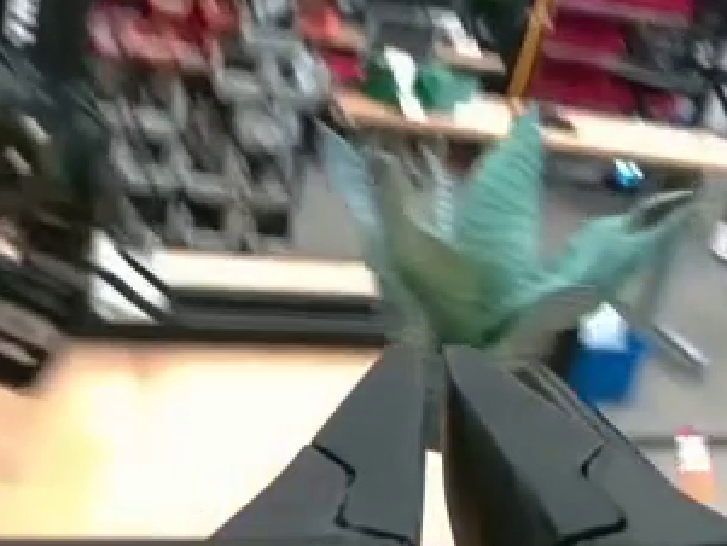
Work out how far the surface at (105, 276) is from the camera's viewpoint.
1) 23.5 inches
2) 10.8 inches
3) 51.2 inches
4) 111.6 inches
1)
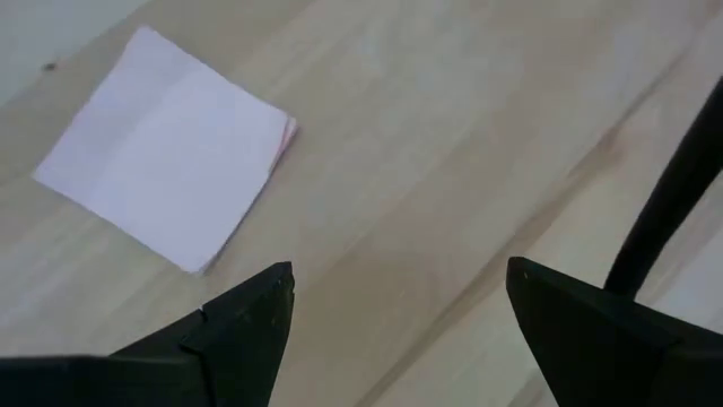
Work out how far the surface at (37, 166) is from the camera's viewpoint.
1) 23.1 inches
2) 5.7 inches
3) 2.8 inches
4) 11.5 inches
2)
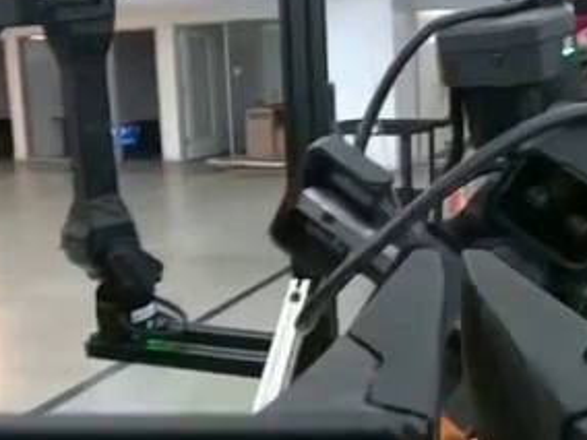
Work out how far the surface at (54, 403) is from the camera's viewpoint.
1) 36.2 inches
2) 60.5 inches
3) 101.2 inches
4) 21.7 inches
3)
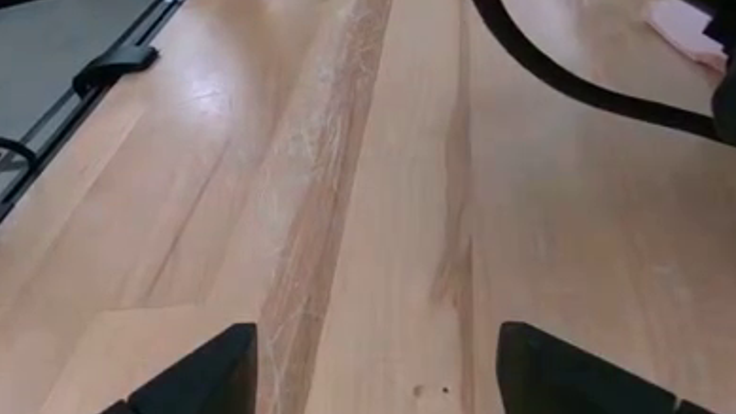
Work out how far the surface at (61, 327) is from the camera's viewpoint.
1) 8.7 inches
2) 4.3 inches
1)
